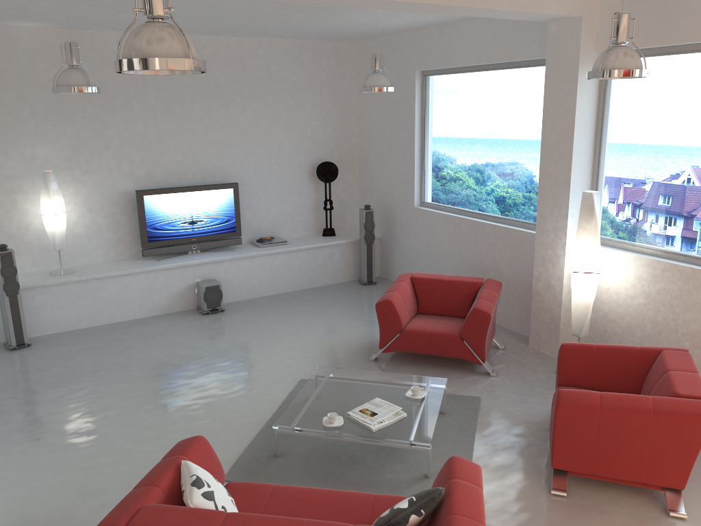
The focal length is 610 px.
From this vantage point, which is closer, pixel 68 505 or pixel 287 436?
pixel 68 505

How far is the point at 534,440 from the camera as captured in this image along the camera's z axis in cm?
475

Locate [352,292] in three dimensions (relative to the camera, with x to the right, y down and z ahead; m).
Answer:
(0.02, 0.41, 8.65)

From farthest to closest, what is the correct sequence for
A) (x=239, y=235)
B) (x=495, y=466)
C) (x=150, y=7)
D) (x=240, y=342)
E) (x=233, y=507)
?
(x=239, y=235)
(x=240, y=342)
(x=495, y=466)
(x=233, y=507)
(x=150, y=7)

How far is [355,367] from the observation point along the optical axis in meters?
6.14

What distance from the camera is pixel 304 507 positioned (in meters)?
3.38

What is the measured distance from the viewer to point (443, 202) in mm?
8038

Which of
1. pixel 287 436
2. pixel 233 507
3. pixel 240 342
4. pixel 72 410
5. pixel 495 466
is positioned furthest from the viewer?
pixel 240 342

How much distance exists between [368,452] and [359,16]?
453 cm

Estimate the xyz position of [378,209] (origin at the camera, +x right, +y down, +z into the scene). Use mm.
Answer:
(422, -818, 9235)

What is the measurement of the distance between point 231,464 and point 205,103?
17.3 feet

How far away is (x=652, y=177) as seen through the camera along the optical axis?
17.8 feet

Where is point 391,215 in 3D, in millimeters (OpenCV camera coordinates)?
(600, -701, 8945)

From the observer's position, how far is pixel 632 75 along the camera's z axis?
3.90 meters

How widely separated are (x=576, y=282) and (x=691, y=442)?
6.65 ft

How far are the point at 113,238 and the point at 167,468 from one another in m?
5.36

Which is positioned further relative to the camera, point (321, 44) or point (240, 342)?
point (321, 44)

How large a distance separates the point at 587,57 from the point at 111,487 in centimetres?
534

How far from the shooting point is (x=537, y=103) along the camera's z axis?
645cm

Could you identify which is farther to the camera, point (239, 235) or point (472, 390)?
point (239, 235)

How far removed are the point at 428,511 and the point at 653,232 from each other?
3.79 meters

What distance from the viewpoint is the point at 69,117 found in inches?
291

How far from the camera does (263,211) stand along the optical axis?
8.91 m
